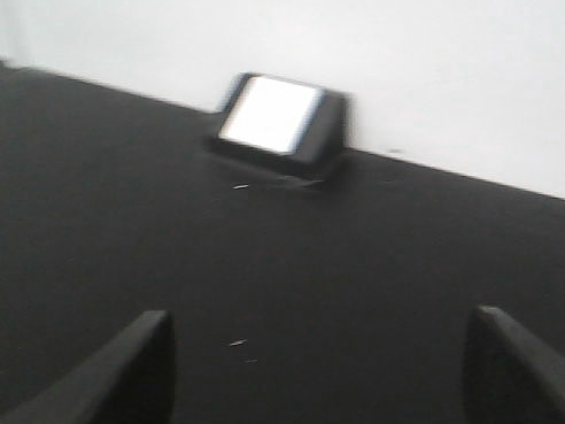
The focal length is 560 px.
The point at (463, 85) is 4.1 inches above the work surface.
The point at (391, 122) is 1.7 inches above the work surface.
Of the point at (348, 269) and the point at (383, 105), the point at (383, 105) is higher.
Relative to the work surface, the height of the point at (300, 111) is 2.2 inches.
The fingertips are 9.7 inches off the work surface.
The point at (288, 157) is 1.0 inches above the work surface.
